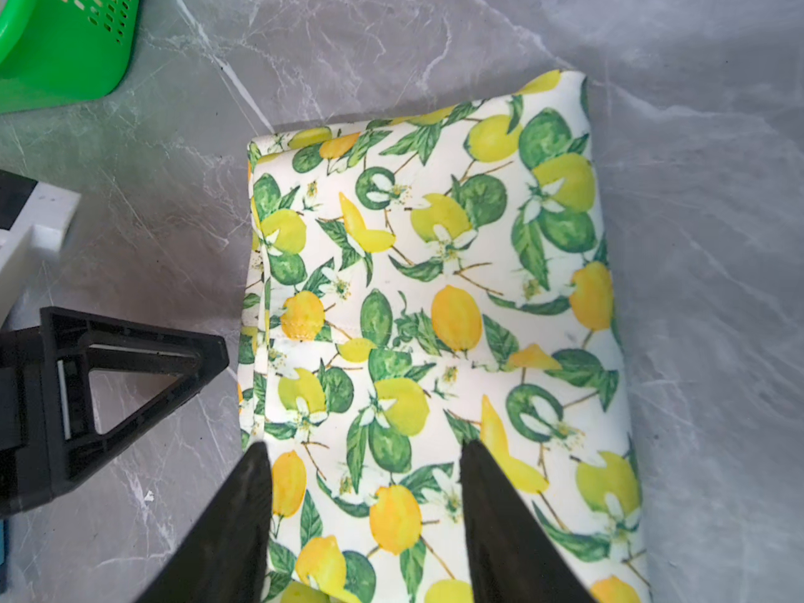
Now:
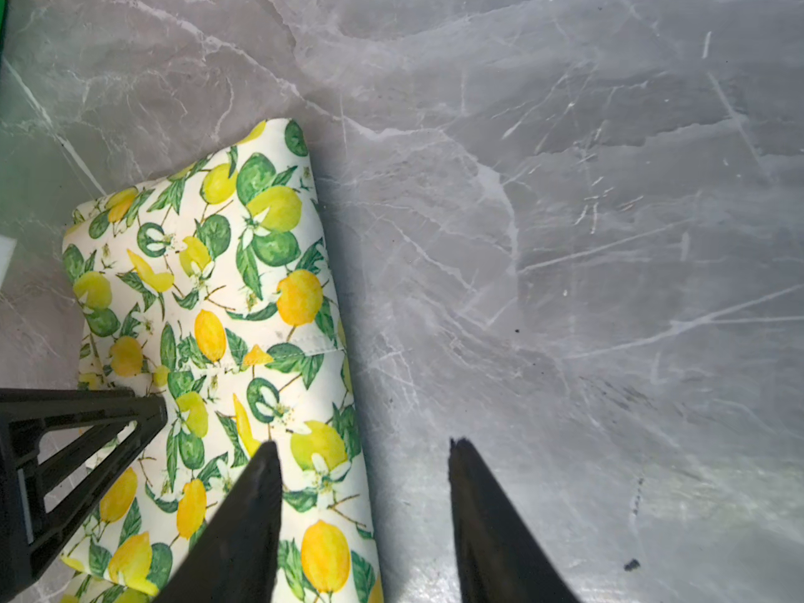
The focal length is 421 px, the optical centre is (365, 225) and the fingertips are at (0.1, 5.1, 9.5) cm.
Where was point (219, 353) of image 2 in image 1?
[467, 342]
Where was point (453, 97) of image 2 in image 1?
[782, 79]
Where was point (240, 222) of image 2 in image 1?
[522, 190]
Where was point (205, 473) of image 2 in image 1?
[413, 481]
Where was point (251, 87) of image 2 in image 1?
[476, 31]
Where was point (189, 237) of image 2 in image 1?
[436, 195]
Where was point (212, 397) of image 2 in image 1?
[441, 392]
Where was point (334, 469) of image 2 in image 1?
[628, 515]
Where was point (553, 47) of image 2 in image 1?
out of view
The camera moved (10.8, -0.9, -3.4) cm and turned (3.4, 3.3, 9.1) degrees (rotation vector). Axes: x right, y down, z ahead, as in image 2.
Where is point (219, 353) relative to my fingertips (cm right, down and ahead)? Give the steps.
Match in image 1: (467, 342)
Lens distortion: small
With the camera's turn undone = (467, 342) rotated by (-3.4, -3.3, -9.1) degrees = (462, 352)
Disparity in x = 462 - 219 = 243 px
Pixels from centre = 462 - 365 = 97 px
Depth = (focal length * move right - pixels from centre * move ahead) / disparity = (421 * 10.8 - 97 * (-3.4)) / 243 = (4546.8 - (-329.8)) / 243 = 4876.6 / 243 = 20.1 cm
Right of the camera ≈ -7.0 cm
Down from the camera ≈ 5.7 cm
Offset = (right, down, depth) - fingertips = (-7.0, 5.7, 20.1) - (0.1, 5.1, 9.5) = (-7.1, 0.6, 10.6) cm
Would closing now pinch that exact spot? no
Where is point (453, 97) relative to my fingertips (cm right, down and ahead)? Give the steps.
Match in image 1: (782, 79)
Lens distortion: small
With the camera's turn undone = (782, 79) rotated by (-3.4, -3.3, -9.1) degrees = (705, 56)
Disparity in x = 705 - 453 = 252 px
Pixels from centre = 705 - 365 = 340 px
Depth = (focal length * move right - pixels from centre * move ahead) / disparity = (421 * 10.8 - 340 * (-3.4)) / 252 = (4546.8 - (-1156)) / 252 = 5702.8 / 252 = 22.6 cm
Right of the camera ≈ 4.7 cm
Down from the camera ≈ -6.5 cm
Offset = (right, down, depth) - fingertips = (4.7, -6.5, 22.6) - (0.1, 5.1, 9.5) = (4.6, -11.6, 13.1) cm
Would closing now pinch that exact spot? no
